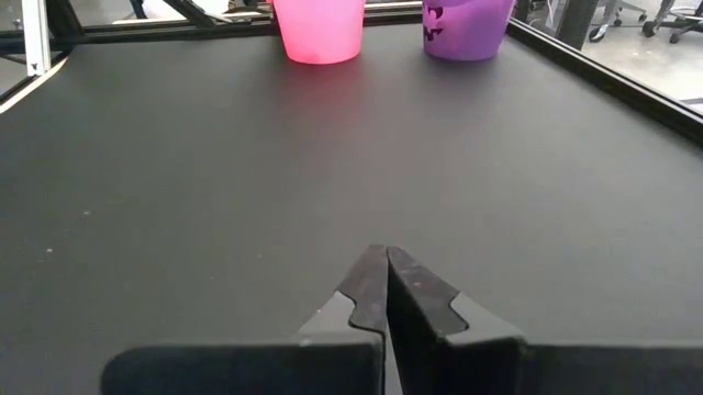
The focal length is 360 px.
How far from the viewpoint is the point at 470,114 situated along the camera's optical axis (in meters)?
0.382

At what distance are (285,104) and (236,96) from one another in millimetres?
69

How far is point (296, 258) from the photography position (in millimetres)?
234

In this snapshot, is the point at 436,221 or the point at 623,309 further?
the point at 436,221

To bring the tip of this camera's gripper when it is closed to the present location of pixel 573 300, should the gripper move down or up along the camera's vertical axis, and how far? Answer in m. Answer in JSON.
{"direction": "down", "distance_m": 0.040}

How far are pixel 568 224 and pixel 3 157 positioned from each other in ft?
1.641

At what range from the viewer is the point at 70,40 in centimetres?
57.4

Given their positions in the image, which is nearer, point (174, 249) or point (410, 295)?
point (410, 295)

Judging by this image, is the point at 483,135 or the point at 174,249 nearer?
the point at 174,249

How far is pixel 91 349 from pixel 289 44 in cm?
43.5

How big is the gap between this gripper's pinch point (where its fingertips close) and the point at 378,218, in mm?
153

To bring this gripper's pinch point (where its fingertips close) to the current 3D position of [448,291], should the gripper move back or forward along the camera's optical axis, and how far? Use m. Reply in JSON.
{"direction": "back", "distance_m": 0.034}

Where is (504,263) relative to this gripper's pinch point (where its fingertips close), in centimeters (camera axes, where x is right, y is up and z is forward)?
(8.6, -2.2, 11.8)

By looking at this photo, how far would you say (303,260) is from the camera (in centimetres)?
23.3

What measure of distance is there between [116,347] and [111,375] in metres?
0.195

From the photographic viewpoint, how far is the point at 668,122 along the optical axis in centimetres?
34.7

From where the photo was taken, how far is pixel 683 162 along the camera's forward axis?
30.4 centimetres

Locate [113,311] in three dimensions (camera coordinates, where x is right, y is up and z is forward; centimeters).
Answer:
(-14.1, -6.5, 20.7)

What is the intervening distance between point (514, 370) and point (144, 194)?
0.318m

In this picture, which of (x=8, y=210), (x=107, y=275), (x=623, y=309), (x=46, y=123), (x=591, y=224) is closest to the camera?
(x=623, y=309)

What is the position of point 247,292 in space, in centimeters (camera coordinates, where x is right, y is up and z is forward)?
(-6.4, -5.6, 21.5)

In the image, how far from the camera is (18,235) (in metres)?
0.258

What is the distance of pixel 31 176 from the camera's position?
0.316 m

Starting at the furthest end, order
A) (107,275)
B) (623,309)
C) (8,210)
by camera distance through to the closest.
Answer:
1. (8,210)
2. (107,275)
3. (623,309)

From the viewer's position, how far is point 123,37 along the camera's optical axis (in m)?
0.599

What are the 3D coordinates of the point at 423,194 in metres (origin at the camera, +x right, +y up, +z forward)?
(0.055, 0.004, 0.282)

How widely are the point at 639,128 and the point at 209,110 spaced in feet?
1.487
